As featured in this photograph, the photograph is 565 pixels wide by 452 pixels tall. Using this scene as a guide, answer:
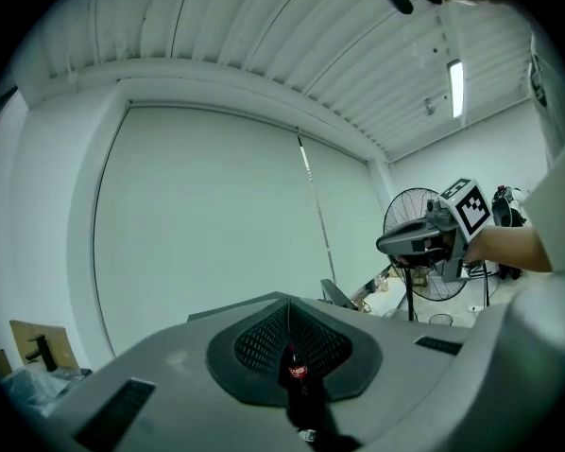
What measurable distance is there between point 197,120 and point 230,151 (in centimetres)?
40.2

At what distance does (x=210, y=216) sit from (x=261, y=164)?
0.61 m

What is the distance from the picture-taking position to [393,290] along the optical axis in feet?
5.16

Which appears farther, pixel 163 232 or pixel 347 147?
pixel 347 147

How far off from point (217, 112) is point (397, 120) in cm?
254.9

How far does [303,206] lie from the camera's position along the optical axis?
1256 millimetres

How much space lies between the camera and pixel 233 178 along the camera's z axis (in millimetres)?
964

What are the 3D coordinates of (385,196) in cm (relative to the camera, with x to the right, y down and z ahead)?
(182.1, -54.0, 219.6)

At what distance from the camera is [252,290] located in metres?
0.84

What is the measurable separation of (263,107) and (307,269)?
1.54m

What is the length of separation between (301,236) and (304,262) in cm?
20.9

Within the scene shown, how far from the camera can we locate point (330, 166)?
165.3 cm

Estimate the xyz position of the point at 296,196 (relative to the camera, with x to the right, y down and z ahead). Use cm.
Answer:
(12.0, -26.4, 124.0)

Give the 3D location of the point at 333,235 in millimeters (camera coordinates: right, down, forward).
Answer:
(504, 98, 1374)

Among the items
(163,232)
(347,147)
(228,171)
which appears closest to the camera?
(163,232)

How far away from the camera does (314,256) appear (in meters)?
1.18

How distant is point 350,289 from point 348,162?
5.869ft

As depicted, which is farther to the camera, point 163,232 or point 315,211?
point 315,211

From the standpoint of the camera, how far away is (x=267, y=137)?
1246 mm

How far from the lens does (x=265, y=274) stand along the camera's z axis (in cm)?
92.1

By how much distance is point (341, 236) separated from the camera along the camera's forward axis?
1.44 metres

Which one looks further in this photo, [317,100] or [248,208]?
[317,100]

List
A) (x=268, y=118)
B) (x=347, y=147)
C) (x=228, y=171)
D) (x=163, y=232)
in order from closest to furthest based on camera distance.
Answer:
(x=163, y=232), (x=228, y=171), (x=268, y=118), (x=347, y=147)
